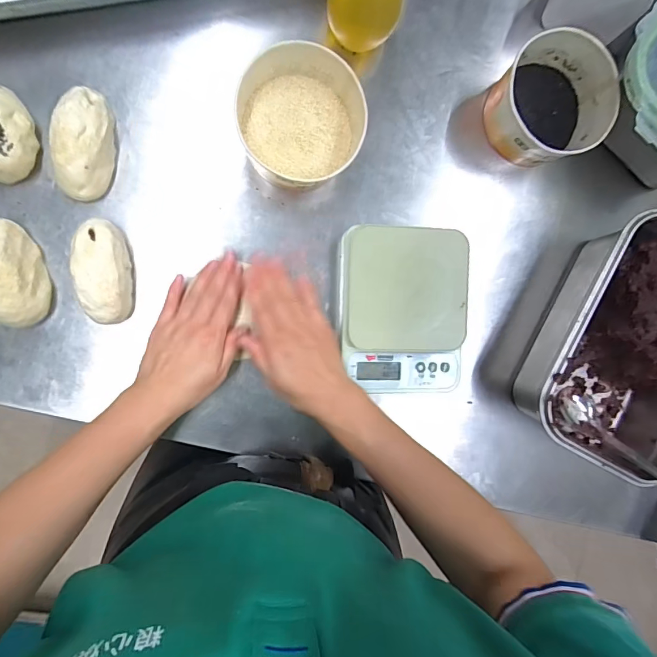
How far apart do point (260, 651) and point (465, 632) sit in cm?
12.2

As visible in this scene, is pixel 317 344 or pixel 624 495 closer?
pixel 317 344

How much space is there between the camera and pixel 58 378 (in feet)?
1.457

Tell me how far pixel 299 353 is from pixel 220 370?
84 mm

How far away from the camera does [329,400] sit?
398 millimetres

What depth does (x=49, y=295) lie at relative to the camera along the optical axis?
42.7cm

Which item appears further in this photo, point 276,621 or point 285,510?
point 285,510

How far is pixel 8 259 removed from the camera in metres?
0.394

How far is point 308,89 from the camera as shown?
0.449 metres

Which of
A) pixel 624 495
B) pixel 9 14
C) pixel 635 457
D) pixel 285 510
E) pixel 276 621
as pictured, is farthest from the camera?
pixel 624 495

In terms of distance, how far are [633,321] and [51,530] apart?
0.622 meters

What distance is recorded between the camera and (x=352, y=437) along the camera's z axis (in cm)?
39.0

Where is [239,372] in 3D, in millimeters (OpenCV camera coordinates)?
(-102, 51, 477)

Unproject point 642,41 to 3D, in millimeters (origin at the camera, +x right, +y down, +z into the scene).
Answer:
(329, -300, 432)

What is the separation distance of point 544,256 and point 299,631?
0.533 metres

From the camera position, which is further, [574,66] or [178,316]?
[574,66]

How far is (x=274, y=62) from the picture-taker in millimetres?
418

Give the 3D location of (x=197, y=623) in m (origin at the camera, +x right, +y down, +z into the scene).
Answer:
(-0.059, 0.133, 0.186)

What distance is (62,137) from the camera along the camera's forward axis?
15.14 inches

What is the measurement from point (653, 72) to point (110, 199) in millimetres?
592

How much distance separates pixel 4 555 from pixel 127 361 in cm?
21.3

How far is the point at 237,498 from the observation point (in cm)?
32.0

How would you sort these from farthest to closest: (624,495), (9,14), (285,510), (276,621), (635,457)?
1. (624,495)
2. (635,457)
3. (9,14)
4. (285,510)
5. (276,621)
